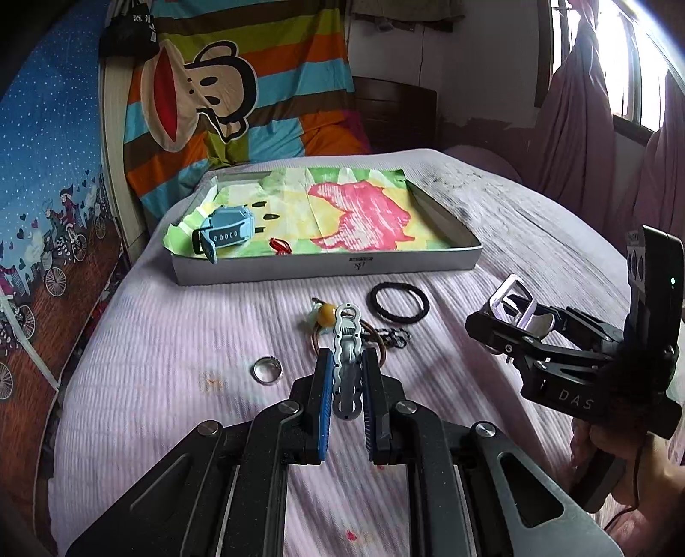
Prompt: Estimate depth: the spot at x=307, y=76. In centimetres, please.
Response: Approx. 108.3cm.

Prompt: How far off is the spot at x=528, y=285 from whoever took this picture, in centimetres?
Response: Approx. 27.1cm.

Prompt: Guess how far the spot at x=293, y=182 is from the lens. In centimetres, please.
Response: Approx. 40.2cm.

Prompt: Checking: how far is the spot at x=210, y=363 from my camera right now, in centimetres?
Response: Approx. 16.1cm.

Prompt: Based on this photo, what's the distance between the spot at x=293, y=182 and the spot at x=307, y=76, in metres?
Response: Approx. 1.201m.

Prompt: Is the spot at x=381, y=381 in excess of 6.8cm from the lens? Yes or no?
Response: Yes.

